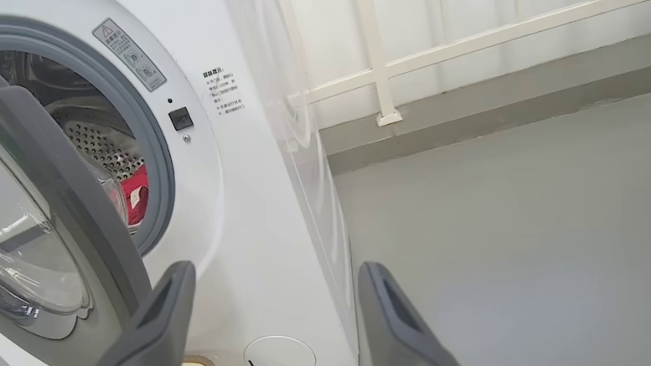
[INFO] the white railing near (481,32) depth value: 115.5 cm
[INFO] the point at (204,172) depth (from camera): 44.3 cm
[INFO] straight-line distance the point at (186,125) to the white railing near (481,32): 97.5 cm
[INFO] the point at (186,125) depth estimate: 41.8 cm
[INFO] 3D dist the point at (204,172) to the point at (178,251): 12.3 cm
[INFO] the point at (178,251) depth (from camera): 49.4 cm
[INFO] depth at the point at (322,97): 114.4 cm
